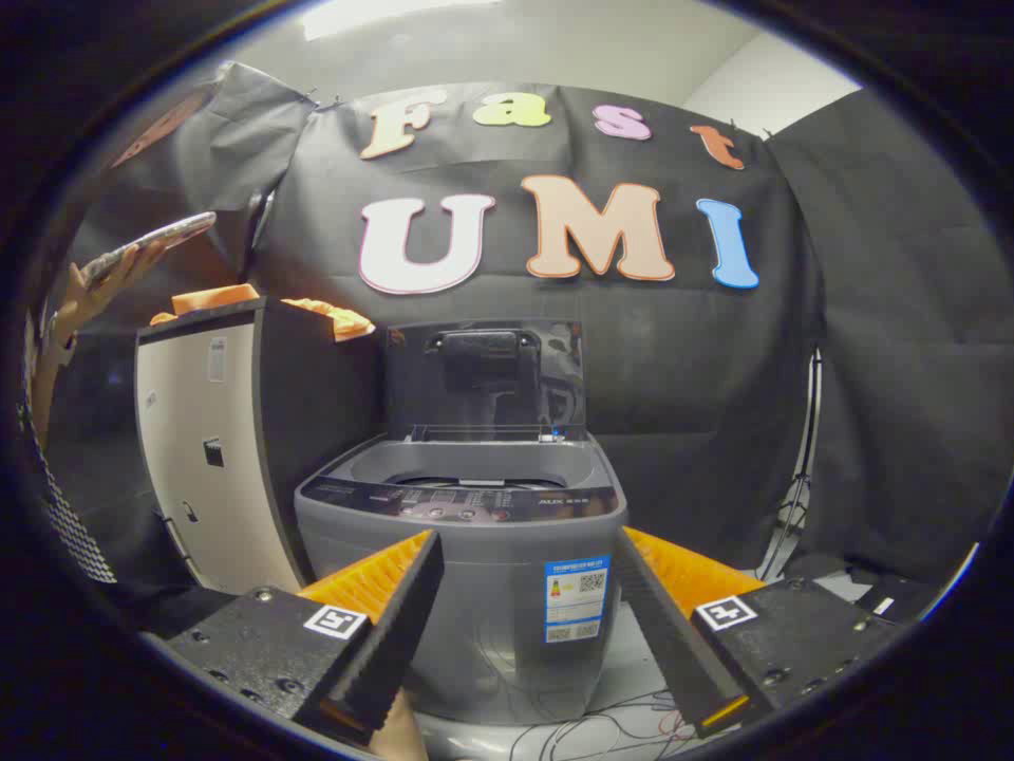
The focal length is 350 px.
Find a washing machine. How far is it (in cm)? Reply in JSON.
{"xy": [483, 468], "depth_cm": 51.6}
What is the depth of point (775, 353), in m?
0.674
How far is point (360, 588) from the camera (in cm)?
8.6
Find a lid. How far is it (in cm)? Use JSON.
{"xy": [487, 373], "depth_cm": 56.6}
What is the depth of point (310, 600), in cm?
6.5
